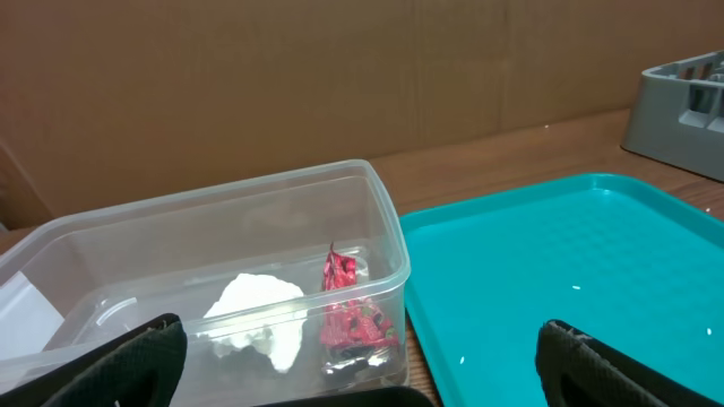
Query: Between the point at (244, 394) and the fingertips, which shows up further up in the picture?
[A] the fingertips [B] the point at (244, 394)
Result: [A]
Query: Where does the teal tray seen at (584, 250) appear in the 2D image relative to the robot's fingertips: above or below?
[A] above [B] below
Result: [A]
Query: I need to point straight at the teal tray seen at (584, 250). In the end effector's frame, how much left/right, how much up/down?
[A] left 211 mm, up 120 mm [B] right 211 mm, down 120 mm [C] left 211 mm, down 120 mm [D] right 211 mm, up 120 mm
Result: [B]
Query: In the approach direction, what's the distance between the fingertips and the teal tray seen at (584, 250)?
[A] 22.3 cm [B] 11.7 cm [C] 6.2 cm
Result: [A]
